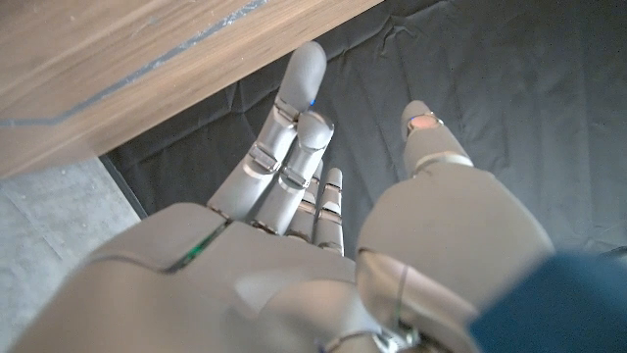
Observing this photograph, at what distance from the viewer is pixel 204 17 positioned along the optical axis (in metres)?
0.234

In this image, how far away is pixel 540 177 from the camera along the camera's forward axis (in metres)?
0.572

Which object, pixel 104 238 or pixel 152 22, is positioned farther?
pixel 104 238

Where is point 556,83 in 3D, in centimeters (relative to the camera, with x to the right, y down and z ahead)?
(57.0, -22.0, 52.0)

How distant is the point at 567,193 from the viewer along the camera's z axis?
1.911 ft

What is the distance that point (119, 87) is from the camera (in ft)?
0.933

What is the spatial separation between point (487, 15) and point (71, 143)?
86.2 centimetres

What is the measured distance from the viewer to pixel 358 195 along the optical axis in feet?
1.919

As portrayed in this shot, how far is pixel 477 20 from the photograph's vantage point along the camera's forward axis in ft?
1.606

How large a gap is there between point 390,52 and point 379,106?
0.361ft

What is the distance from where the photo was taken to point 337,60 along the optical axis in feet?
1.651

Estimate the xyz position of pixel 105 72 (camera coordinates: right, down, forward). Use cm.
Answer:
(-23.1, -11.3, 23.9)

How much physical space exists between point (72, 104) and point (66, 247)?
320 mm

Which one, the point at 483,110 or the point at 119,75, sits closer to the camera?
the point at 119,75

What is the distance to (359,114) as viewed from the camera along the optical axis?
0.534 meters

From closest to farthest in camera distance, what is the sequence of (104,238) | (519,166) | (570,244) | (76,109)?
(76,109), (104,238), (519,166), (570,244)

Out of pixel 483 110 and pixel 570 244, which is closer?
pixel 483 110

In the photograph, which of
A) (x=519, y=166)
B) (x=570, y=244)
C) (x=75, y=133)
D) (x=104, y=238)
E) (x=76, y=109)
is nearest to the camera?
(x=76, y=109)

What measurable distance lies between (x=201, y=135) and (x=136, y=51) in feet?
1.025

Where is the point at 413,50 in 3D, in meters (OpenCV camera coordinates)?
(0.222, -0.284, 0.503)

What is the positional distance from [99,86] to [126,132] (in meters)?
0.252

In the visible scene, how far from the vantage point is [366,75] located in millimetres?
513

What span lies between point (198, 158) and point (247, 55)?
0.908ft
